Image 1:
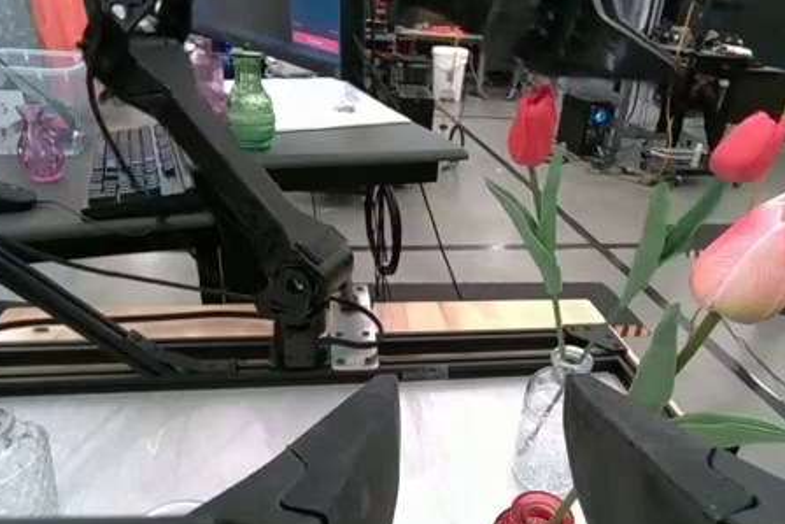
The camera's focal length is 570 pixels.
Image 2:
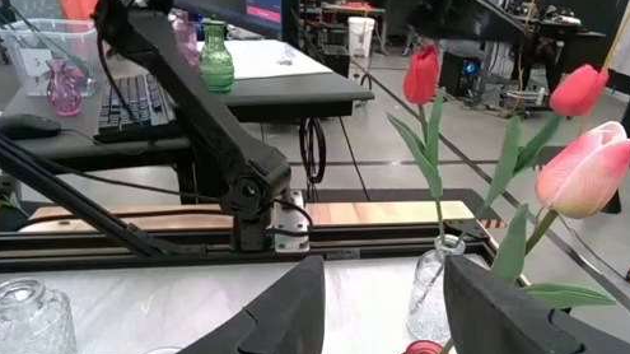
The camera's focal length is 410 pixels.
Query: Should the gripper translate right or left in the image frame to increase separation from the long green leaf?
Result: left
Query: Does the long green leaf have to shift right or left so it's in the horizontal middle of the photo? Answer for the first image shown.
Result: left
